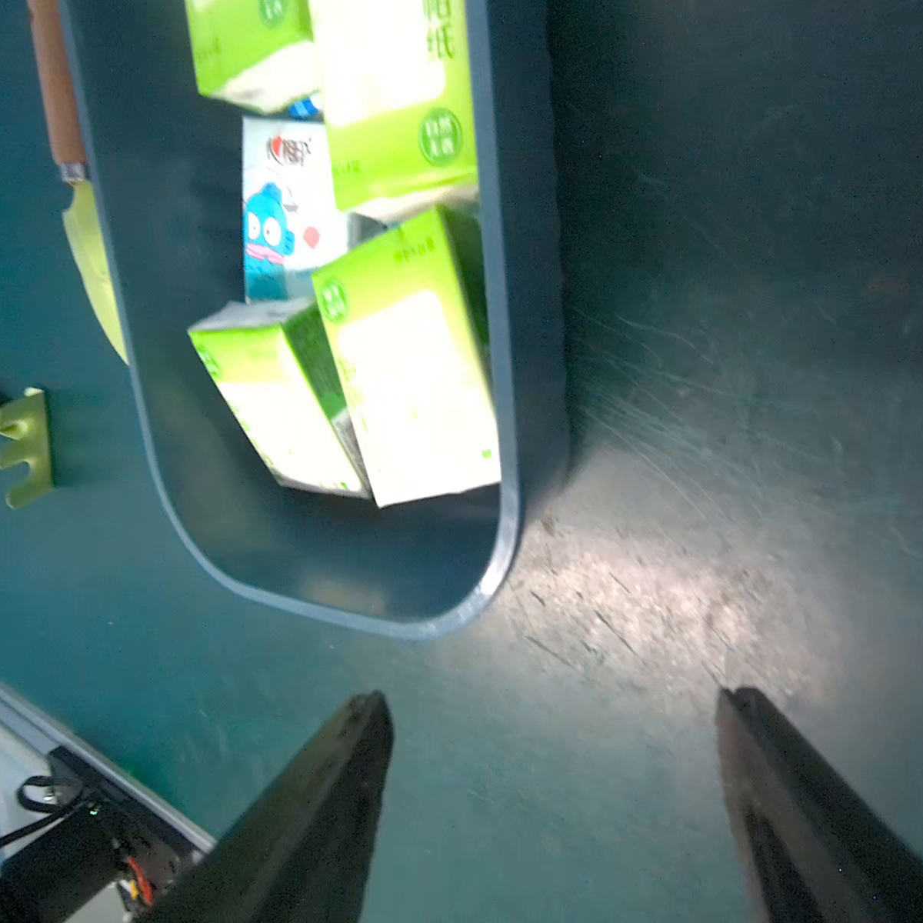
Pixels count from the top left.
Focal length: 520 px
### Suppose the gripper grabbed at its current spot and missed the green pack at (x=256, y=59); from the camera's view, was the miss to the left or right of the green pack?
Right.

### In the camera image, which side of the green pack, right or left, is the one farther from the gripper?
Left.

